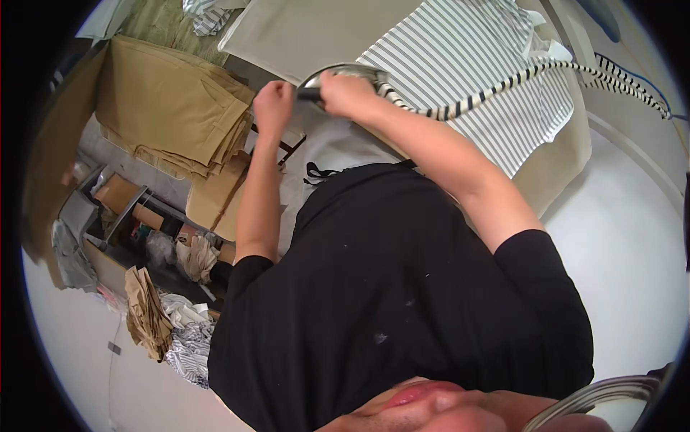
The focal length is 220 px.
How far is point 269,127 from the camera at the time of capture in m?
0.375

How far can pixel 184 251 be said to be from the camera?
48.58 inches

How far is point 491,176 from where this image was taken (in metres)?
0.260

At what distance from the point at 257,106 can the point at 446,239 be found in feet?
1.396

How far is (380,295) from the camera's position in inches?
7.81

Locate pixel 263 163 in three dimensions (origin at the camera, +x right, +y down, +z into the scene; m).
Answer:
(-0.190, -0.111, 0.386)

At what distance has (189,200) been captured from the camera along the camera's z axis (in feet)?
2.255

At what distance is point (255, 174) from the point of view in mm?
386

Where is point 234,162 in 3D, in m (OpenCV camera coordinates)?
(-0.422, -0.196, 0.626)

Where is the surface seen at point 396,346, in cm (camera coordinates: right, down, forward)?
(3.0, 11.0, 17.3)

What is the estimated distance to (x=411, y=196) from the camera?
326 millimetres

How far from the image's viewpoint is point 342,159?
49.2 cm

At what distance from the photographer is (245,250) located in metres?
0.375
